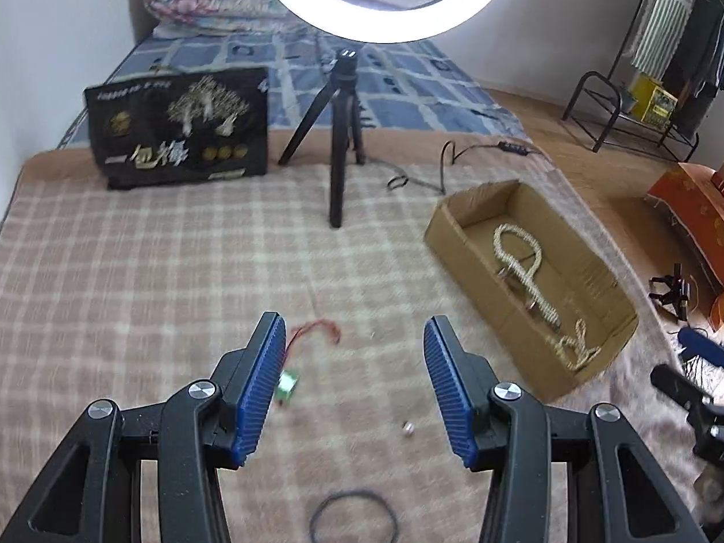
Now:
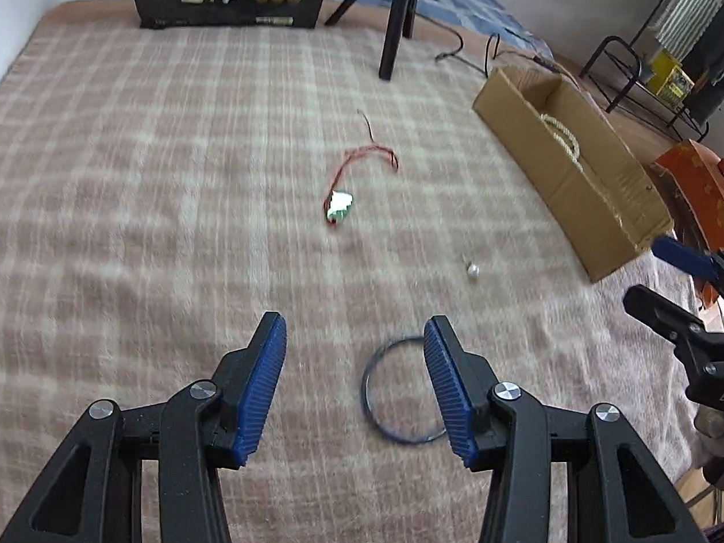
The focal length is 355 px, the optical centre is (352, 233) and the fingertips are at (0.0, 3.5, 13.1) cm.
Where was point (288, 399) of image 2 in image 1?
[255, 538]
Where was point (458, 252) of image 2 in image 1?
[394, 413]
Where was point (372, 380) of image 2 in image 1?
[319, 523]
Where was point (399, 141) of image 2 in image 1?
[343, 306]
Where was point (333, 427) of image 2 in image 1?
out of view
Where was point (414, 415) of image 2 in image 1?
out of view
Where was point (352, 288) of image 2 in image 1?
[300, 456]
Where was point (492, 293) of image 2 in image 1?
[427, 444]
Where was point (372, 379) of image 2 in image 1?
[318, 522]
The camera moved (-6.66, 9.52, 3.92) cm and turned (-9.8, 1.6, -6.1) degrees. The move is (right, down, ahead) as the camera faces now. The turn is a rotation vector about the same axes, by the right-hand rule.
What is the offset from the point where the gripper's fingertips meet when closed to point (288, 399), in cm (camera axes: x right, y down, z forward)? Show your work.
Same point in image 1: (255, 538)
Lens distortion: too large to triangulate
Depth ~ 18.3 cm
Right of the camera ~ -3.6 cm
Down from the camera ~ 9.4 cm
From the fingertips = (right, down, depth) - fingertips = (-3.6, 9.4, 18.3) - (0.0, 3.5, 13.1) = (-3.6, 5.9, 5.2) cm
Between the fingers? no
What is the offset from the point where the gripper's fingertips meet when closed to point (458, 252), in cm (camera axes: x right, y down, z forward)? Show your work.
Same point in image 1: (394, 413)
Lens distortion: too large to triangulate
Depth ~ 26.6 cm
Right of the camera ~ 8.2 cm
Down from the camera ~ 1.5 cm
From the fingertips = (right, down, depth) - fingertips = (8.2, 1.5, 26.6) - (0.0, 3.5, 13.1) = (8.2, -2.0, 13.5) cm
Between the fingers? no
